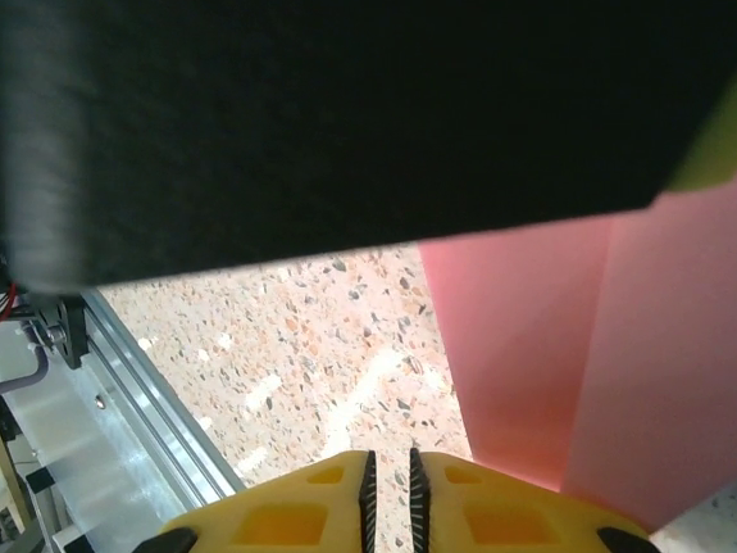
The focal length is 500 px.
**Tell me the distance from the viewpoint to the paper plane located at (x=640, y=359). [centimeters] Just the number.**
7.5

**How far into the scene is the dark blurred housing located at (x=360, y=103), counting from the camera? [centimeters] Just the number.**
2.2

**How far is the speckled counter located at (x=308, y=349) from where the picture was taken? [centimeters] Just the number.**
14.6

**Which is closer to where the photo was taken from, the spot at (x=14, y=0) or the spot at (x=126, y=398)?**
spot at (x=14, y=0)

